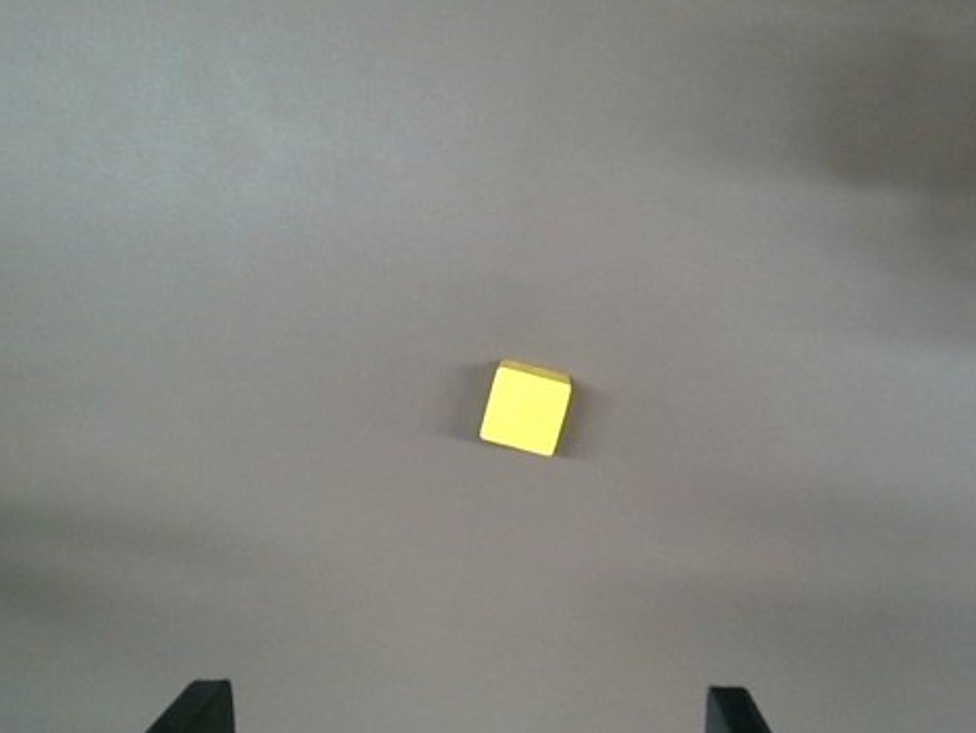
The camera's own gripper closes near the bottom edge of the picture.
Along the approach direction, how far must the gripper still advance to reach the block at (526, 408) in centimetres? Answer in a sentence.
Moving straight along its axis, the tool tip reaches the level of the block at (526, 408) after 36.3 cm.
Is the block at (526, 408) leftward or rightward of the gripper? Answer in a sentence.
In the photo, the block at (526, 408) is found to the right of the gripper.
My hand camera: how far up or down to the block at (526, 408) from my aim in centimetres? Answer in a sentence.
In the gripper's frame, the block at (526, 408) sits relative to its pointing line, up or down, at 2.2 cm up.
